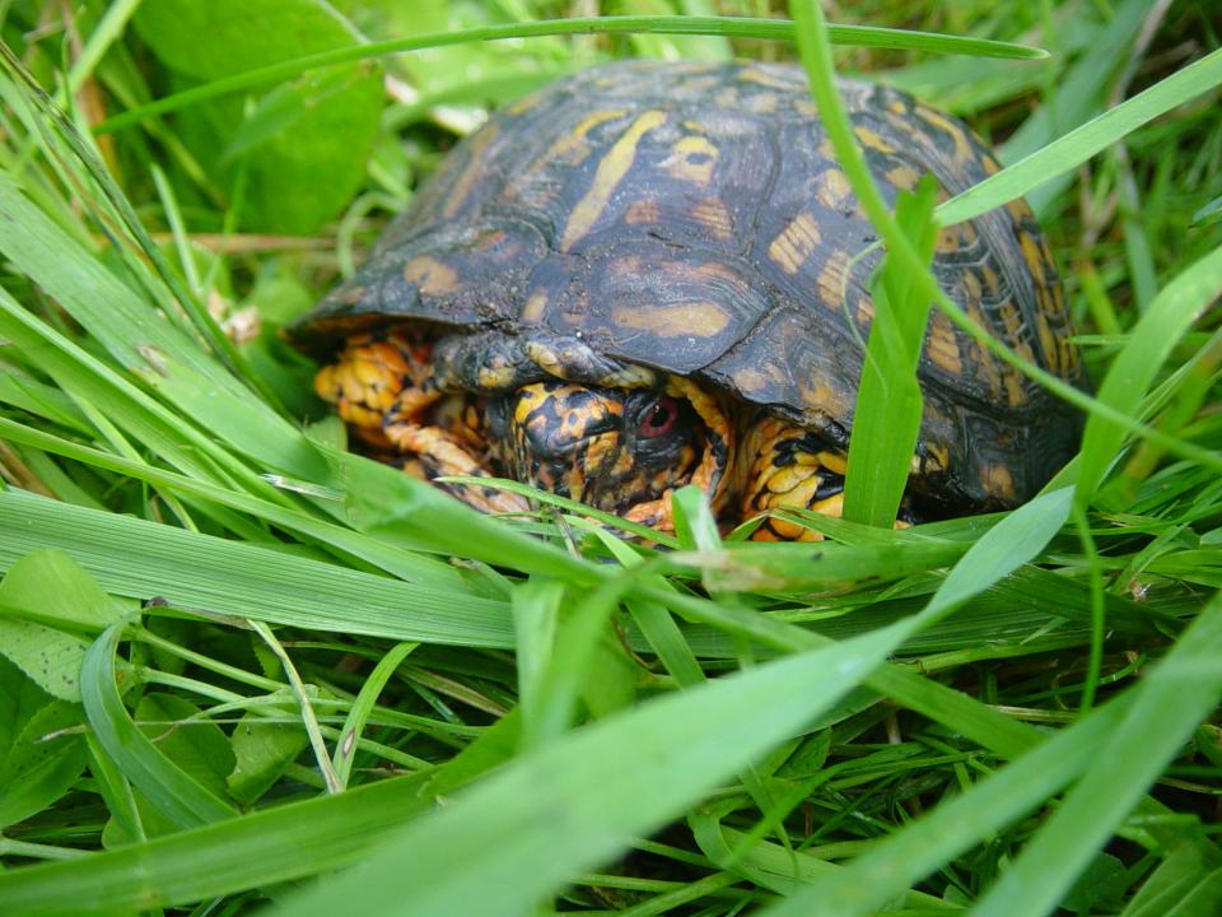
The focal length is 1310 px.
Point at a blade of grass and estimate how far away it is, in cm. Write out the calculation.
Pixel: (554, 29)
Opposite edges: (102, 125), (1038, 49)
Size in the image = sqrt((1038 - 102)^2 + (125 - 49)^2) = 939 px
Actual size: about 14.5 cm
Depth = focal length * actual size / size in the image = 1310 * 14.5 / 939 = 20.2 cm
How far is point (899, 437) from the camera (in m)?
0.19
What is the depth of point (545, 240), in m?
0.24
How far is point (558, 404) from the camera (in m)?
0.23
